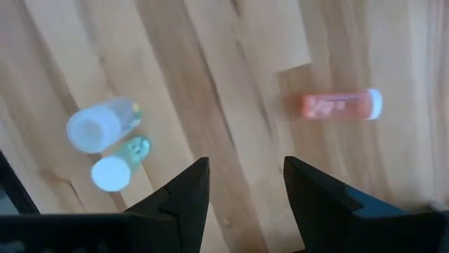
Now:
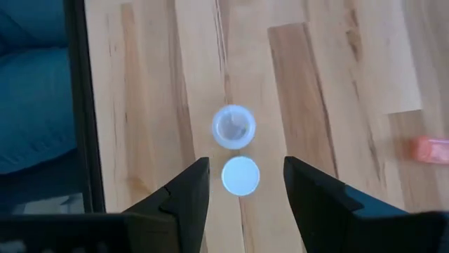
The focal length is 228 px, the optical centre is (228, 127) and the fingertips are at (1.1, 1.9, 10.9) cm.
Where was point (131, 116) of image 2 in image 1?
[18, 115]
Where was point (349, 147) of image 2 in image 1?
[240, 112]
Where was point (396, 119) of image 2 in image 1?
[284, 77]
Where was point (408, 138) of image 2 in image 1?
[297, 94]
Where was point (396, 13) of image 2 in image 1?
out of view
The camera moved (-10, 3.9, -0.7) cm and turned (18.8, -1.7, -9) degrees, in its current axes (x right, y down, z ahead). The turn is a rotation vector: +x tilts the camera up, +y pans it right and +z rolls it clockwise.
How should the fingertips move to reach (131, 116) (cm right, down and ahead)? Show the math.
Match in image 1: (18, 115)
Lens distortion: small
With the camera's turn undone = (18, 115) rotated by (-18.8, 1.7, 9) degrees = (26, 158)
Parallax in x = 26 − 131 = -105 px
Pixels from centre = 26 − 228 = -202 px
Depth = (focal length × move right − pixels from centre × move ahead) / parallax = (228 × (-10) − (-202) × (-0.7)) / (-105) = (-2280 − 141.4) / (-105) = -2421.4 / (-105) = 23.1 cm
Right of the camera = (x − centre x) × depth / focal length = (131 − 228) × 23.1 / 228 = -9.8 cm
Down from the camera = (y − centre y) × depth / focal length = (116 − 127) × 23.1 / 228 = -1.1 cm
From the fingertips = (right, down, depth) − fingertips = (-9.8, -1.1, 23.1) − (1.1, 1.9, 10.9) = (-10.9, -3.0, 12.2) cm
If I closed now, would that point be between the fingertips? no
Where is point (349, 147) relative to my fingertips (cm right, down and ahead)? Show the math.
Match in image 1: (240, 112)
Lens distortion: small
With the camera's turn undone = (240, 112) rotated by (-18.8, 1.7, 9) degrees = (244, 191)
Parallax in x = 244 − 349 = -105 px
Pixels from centre = 244 − 228 = 16 px
Depth = (focal length × move right − pixels from centre × move ahead) / parallax = (228 × (-10) − 16 × (-0.7)) / (-105) = (-2280 − (-11.2)) / (-105) = -2268.8 / (-105) = 21.6 cm
Right of the camera = (x − centre x) × depth / focal length = (349 − 228) × 21.6 / 228 = 11.5 cm
Down from the camera = (y − centre y) × depth / focal length = (147 − 127) × 21.6 / 228 = 1.9 cm
From the fingertips = (right, down, depth) − fingertips = (11.5, 1.9, 21.6) − (1.1, 1.9, 10.9) = (10.4, 0.0, 10.7) cm
If I closed now, would that point be between the fingertips? no
